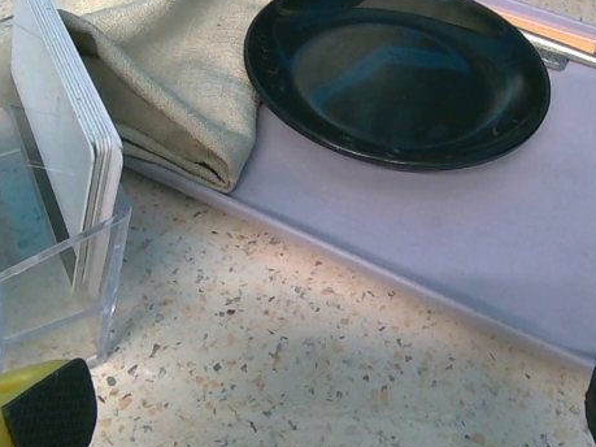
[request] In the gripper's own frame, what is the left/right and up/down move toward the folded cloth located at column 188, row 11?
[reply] Left: 0.07m; up: 0.04m.
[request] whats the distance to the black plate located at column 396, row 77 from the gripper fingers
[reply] Around 0.19m.
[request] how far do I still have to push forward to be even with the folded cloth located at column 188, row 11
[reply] Around 0.19m.
